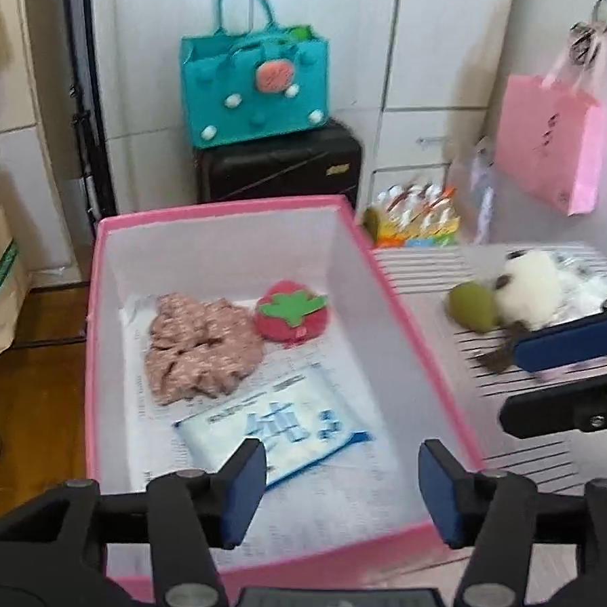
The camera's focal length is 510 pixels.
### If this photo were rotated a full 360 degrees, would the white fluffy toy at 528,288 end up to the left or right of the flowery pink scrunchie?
right

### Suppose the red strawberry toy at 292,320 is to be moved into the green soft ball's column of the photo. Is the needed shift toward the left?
no

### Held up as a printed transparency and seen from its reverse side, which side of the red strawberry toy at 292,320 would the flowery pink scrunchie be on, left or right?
right

